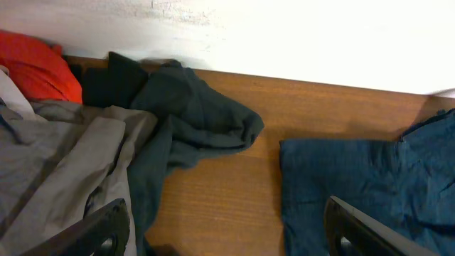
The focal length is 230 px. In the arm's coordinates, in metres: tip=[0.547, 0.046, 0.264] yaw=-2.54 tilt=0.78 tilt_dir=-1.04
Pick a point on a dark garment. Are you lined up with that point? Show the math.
Dark garment: pixel (197, 141)
Where the gripper would land if it went straight down: (214, 206)
Offset right in the image ≈ -0.026 m
Offset up in the image ≈ 0.086 m
Image right, in the arm's axes = (cos(yaw), sin(yaw)) = (cos(-2.54), sin(-2.54)) = (-0.824, -0.566)
Image up, in the arm's axes = (-sin(yaw), cos(yaw)) = (0.566, -0.824)
Move = offset right × image right + offset up × image up = -0.026 × (-0.824, -0.566) + 0.086 × (0.566, -0.824) = (0.070, -0.056) m
Goal = tip + move = (0.547, 0.046) + (0.070, -0.056) = (0.617, -0.010) m
Distance to move = √(0.070² + (-0.056)²) = 0.090 m
Lined up (within 0.02 m)? 0.090 ≥ 0.02, so no
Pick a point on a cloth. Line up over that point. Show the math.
Cloth: pixel (43, 78)
Where the gripper would land if it went straight down: (214, 206)
Offset right in the image ≈ -0.261 m
Offset up in the image ≈ 0.178 m
Image right, in the arm's axes = (cos(yaw), sin(yaw)) = (cos(-2.54), sin(-2.54)) = (-0.824, -0.566)
Image up, in the arm's axes = (-sin(yaw), cos(yaw)) = (0.566, -0.824)
Move = offset right × image right + offset up × image up = -0.261 × (-0.824, -0.566) + 0.178 × (0.566, -0.824) = (0.316, 0.001) m
Goal = tip + move = (0.547, 0.046) + (0.316, 0.001) = (0.863, 0.047) m
Distance to move = √(0.316² + 0.001²) = 0.316 m
Lined up before moving (within 0.02 m)? 0.316 ≥ 0.02, so no
